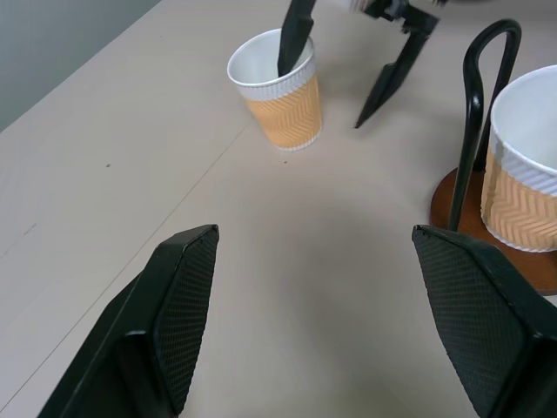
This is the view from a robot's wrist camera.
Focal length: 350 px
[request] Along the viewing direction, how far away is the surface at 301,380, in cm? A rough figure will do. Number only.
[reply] 22
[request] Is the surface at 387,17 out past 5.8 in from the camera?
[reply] yes
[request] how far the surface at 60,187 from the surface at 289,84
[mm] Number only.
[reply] 340
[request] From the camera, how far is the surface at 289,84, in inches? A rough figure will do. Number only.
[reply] 11
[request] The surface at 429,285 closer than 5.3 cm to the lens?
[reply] no
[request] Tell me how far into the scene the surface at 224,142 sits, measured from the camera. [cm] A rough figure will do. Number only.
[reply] 38
